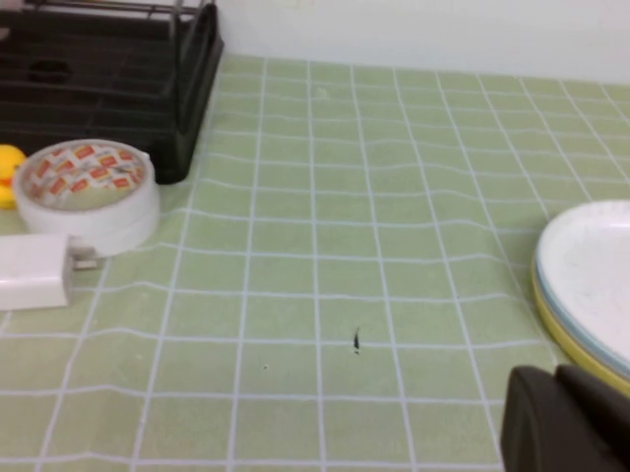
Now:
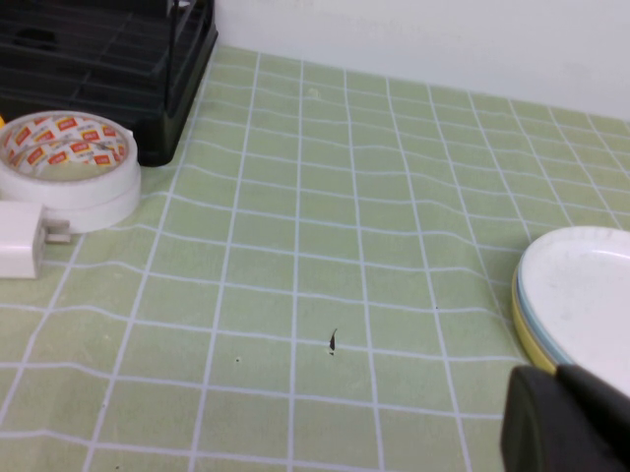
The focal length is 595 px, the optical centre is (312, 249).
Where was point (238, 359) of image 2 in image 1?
[266, 366]
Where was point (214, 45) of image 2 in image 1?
[220, 56]
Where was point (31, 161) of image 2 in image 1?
[54, 192]
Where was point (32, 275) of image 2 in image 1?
[64, 303]
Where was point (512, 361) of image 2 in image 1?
[536, 344]
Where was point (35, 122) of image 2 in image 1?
[54, 154]
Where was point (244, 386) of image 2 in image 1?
[273, 392]
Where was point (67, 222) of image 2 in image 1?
[93, 248]
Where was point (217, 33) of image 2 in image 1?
[222, 44]
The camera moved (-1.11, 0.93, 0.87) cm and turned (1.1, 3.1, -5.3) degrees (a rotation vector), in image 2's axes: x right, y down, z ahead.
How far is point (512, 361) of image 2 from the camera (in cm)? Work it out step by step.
Same point in image 1: (536, 344)
Lens distortion: small
Without the rotation = (536, 344) rotated by (-1.1, -3.1, 5.3) degrees = (491, 372)
Shift in x = 491 - 512 = -21 px
Pixels from centre = 491 - 312 = 179 px
Depth = (focal length * move right - pixels from centre * move ahead) / shift = (595 * (-1.11) - 179 * 0.87) / (-21) = (-660.45 - 155.73) / (-21) = -816.18 / (-21) = 38.9 cm
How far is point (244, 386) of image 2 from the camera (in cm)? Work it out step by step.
Same point in image 1: (273, 392)
Lens distortion: small
Without the rotation = (273, 392) rotated by (-1.1, -3.1, 5.3) degrees = (227, 399)
Shift in x = 227 - 244 = -17 px
Pixels from centre = 227 - 312 = -85 px
Depth = (focal length * move right - pixels from centre * move ahead) / shift = (595 * (-1.11) - (-85) * 0.87) / (-17) = (-660.45 - (-73.95)) / (-17) = -586.5 / (-17) = 34.5 cm
